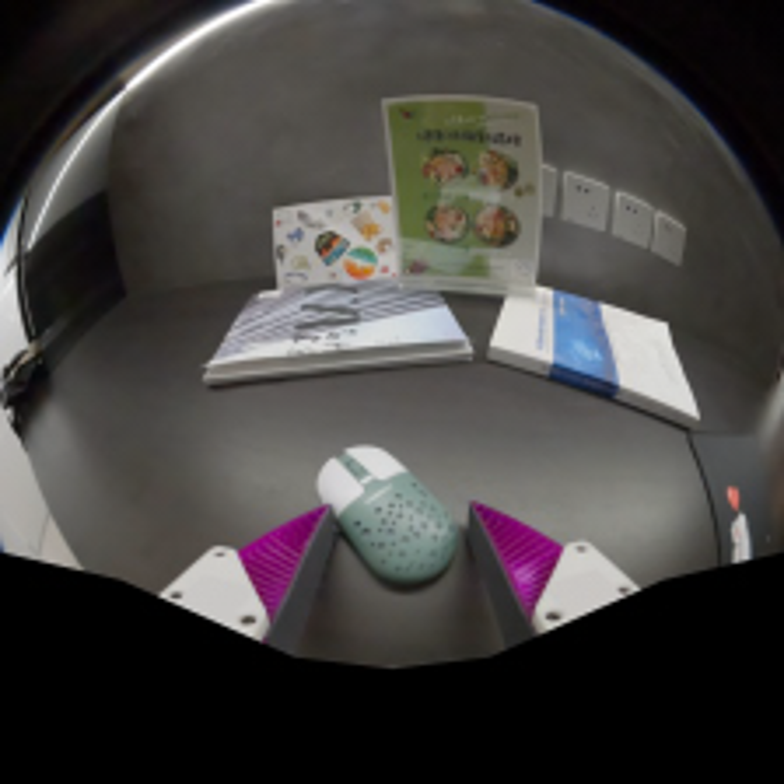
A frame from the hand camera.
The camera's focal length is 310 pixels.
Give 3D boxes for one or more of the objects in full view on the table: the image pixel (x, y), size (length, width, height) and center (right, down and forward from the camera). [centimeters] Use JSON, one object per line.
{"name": "green computer mouse", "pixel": [393, 523], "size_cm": [10.1, 5.6, 3.4], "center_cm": [-0.5, 7.7, 18.3]}

